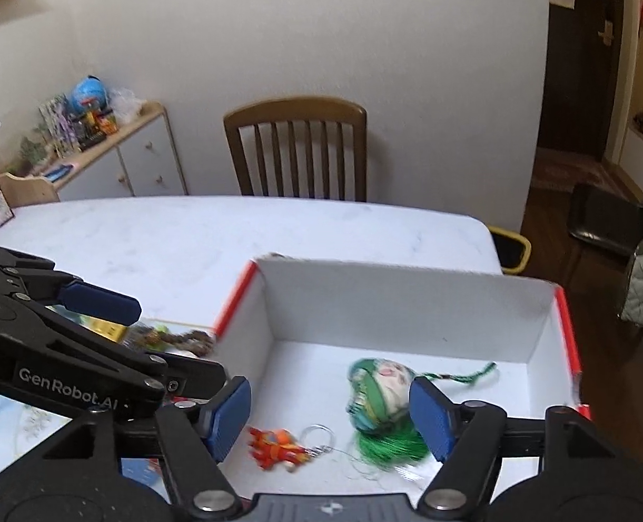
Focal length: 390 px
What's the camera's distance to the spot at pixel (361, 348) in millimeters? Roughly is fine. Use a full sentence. The estimated depth of the spot at pixel (361, 348) from the camera is 398 mm.
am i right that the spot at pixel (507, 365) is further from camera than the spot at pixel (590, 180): No.
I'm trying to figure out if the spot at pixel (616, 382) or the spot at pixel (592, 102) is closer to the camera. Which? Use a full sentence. In the depth comparison of the spot at pixel (616, 382) and the spot at pixel (592, 102), the closer one is the spot at pixel (616, 382).
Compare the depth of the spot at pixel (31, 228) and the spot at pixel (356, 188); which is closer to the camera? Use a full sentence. Checking the spot at pixel (31, 228) against the spot at pixel (356, 188), the one with less depth is the spot at pixel (31, 228).
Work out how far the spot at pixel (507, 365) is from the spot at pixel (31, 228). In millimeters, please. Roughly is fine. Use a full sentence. The estimated distance from the spot at pixel (31, 228) to the spot at pixel (507, 365) is 979 mm.
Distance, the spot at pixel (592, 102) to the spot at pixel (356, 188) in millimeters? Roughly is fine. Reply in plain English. Straight-line distance, the spot at pixel (592, 102) to the spot at pixel (356, 188): 2288 mm.
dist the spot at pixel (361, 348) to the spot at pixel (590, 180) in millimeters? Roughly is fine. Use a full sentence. The 3D distance between the spot at pixel (361, 348) and the spot at pixel (590, 180) comes to 2652 mm.
